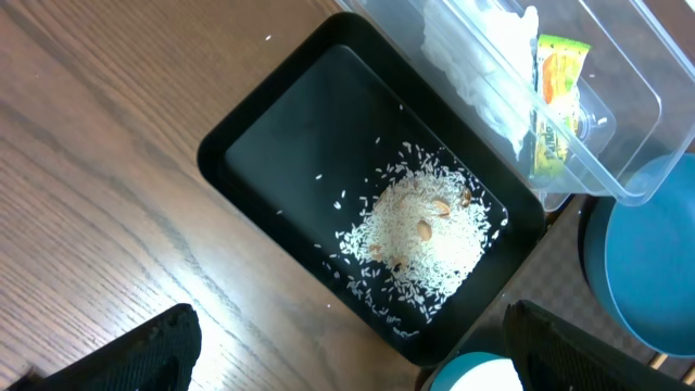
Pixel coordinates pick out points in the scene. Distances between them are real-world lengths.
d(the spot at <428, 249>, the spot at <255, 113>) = 0.20 m
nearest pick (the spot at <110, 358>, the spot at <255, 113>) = the spot at <110, 358>
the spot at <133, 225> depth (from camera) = 0.29 m
